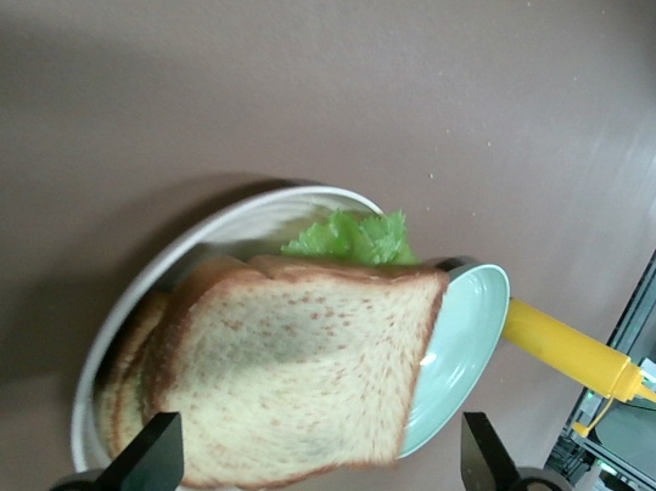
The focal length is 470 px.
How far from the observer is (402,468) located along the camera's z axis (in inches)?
20.82

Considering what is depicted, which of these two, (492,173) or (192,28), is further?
(492,173)

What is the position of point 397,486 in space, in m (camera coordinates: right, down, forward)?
(0.081, 0.281, 0.543)

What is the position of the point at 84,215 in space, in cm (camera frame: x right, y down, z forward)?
(-9.3, -1.1, 18.4)

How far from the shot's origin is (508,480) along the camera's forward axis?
0.111 meters

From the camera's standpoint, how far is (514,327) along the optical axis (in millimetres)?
522

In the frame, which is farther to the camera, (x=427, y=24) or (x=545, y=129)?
(x=545, y=129)

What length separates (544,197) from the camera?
49.4 cm

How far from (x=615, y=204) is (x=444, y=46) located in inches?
22.73

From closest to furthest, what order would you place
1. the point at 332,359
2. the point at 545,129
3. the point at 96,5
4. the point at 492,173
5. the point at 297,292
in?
the point at 96,5 < the point at 297,292 < the point at 332,359 < the point at 492,173 < the point at 545,129

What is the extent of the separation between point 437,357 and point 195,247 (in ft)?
1.039

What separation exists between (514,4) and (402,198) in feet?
0.512

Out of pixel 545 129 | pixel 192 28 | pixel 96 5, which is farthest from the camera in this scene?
pixel 545 129

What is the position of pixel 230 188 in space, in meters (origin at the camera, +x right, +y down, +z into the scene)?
(-0.045, -0.026, 0.223)

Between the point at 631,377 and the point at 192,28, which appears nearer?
the point at 192,28

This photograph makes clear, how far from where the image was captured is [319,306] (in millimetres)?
218

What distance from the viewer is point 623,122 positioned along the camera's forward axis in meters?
0.578

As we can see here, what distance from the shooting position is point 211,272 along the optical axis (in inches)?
7.84

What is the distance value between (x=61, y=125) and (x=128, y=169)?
0.092 ft

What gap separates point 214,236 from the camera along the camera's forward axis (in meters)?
0.212

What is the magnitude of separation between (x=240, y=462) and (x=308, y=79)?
183mm

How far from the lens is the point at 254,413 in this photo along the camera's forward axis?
0.217 meters

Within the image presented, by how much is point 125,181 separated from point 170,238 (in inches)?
1.33
